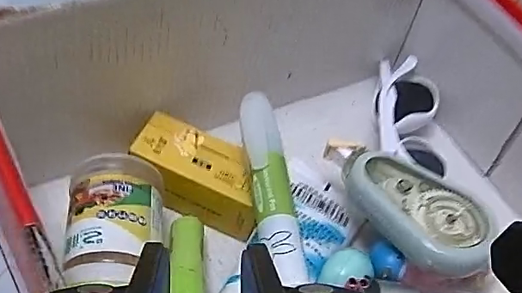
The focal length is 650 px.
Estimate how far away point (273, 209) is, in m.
0.28
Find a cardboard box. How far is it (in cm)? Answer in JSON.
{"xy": [187, 32], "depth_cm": 31.1}
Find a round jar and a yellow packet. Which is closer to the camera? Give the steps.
Round jar: pixel (109, 216), depth: about 27.1 cm
Yellow packet: pixel (195, 173), depth: about 31.2 cm
Comparison: 27.1 < 31.2
Closer to the camera: round jar
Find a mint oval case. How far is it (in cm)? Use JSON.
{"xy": [427, 212], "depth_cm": 29.3}
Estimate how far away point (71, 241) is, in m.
0.27
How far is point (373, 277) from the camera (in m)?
0.29
